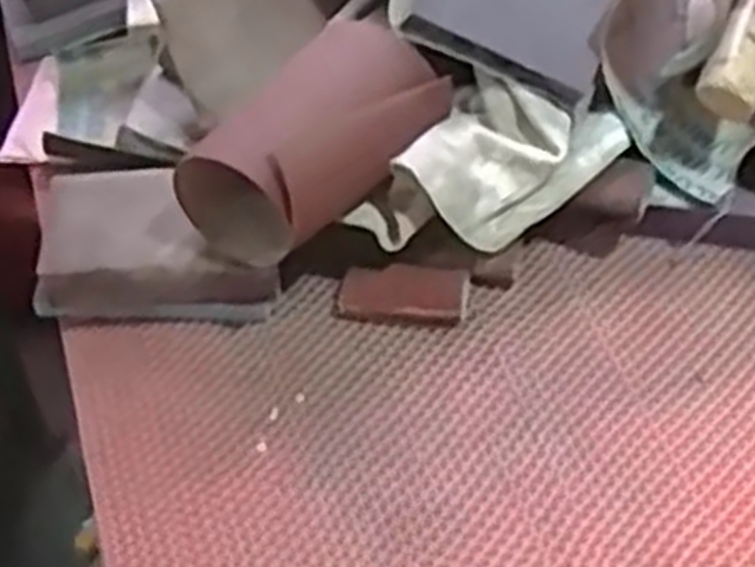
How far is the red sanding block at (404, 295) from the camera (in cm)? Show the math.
Edges: (338, 290), (468, 297)
Physical size ~ 6.6 cm
Size in the image = sqrt((468 - 338)**2 + (297 - 290)**2) = 130 px
Focal length ~ 1170 px
Distance from the camera = focal length * physical size / size in the image = 1170 * 6.6 / 130 = 59.4 cm
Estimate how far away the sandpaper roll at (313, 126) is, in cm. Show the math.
Edges: (204, 239), (416, 49)
Physical size ~ 13.6 cm
Size in the image = sqrt((416 - 204)**2 + (239 - 49)**2) = 285 px
Distance from the camera = focal length * physical size / size in the image = 1170 * 13.6 / 285 = 55.8 cm
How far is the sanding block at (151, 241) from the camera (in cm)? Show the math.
Edges: (37, 266), (279, 269)
Physical size ~ 12.4 cm
Size in the image = sqrt((279 - 37)**2 + (269 - 266)**2) = 242 px
Distance from the camera = focal length * physical size / size in the image = 1170 * 12.4 / 242 = 60.0 cm
